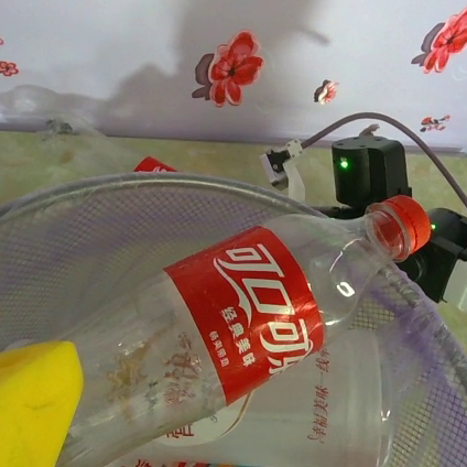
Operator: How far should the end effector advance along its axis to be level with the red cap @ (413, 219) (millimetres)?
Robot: Around 114 millimetres.
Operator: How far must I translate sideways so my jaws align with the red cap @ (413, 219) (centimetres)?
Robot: 5.9 centimetres right.
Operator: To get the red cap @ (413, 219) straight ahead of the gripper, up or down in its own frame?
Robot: Down.
